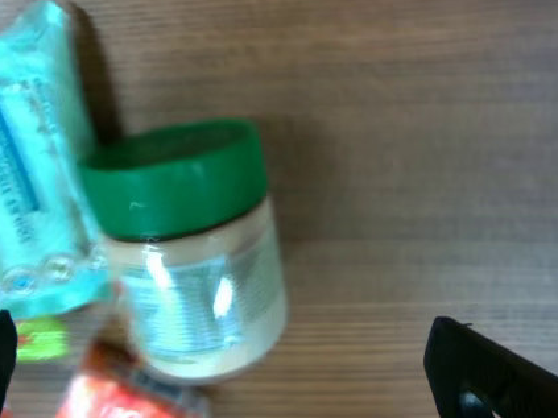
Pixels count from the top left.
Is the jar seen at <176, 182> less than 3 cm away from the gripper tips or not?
No
